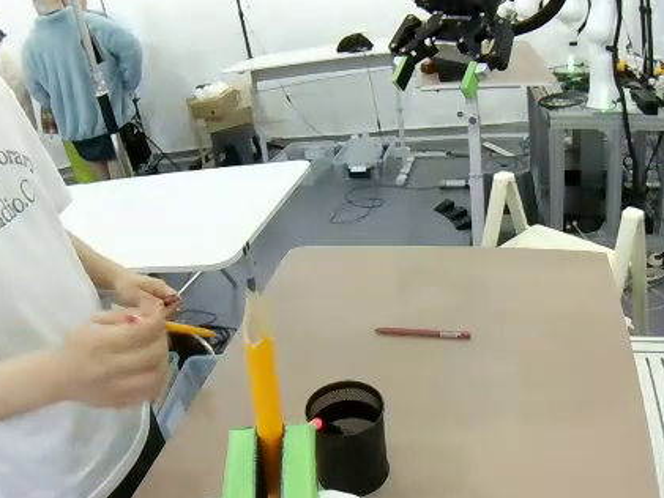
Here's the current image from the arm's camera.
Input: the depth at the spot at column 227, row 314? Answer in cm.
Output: 261.7cm
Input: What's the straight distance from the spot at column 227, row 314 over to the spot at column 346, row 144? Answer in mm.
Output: 1821mm
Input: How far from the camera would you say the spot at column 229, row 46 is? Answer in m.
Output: 4.328m
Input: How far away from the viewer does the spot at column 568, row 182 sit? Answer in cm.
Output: 286.3cm
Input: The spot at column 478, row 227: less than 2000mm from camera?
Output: nope
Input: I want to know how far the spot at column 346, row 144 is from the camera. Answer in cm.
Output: 399.2cm
